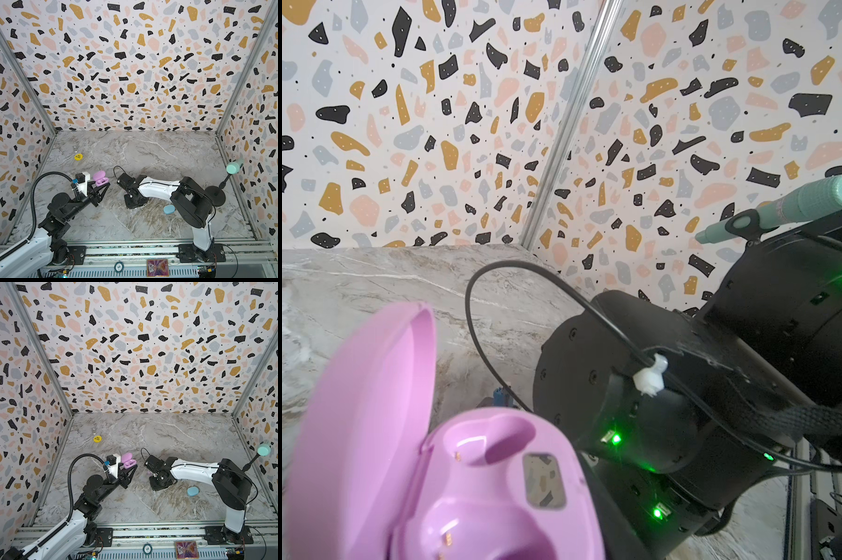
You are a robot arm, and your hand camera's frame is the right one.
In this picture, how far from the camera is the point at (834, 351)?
14.7 centimetres
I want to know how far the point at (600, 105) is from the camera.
84.5 centimetres
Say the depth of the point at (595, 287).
90.0 centimetres
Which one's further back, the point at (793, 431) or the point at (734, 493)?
the point at (734, 493)
